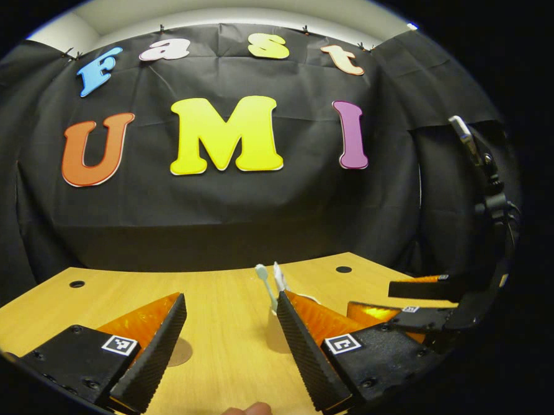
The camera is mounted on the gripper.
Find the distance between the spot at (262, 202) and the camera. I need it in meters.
0.609
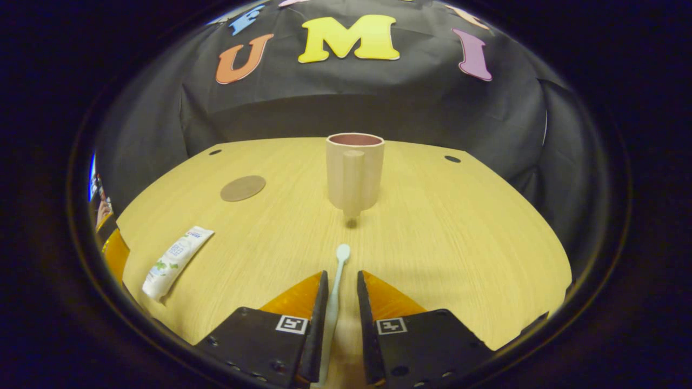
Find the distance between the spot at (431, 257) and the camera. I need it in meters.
0.176
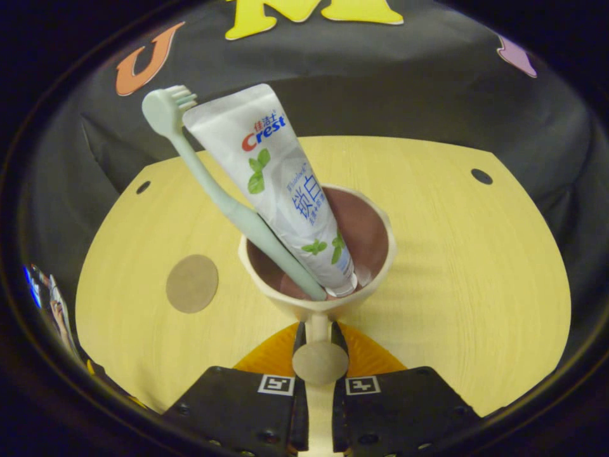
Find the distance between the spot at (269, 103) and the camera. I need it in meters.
0.072
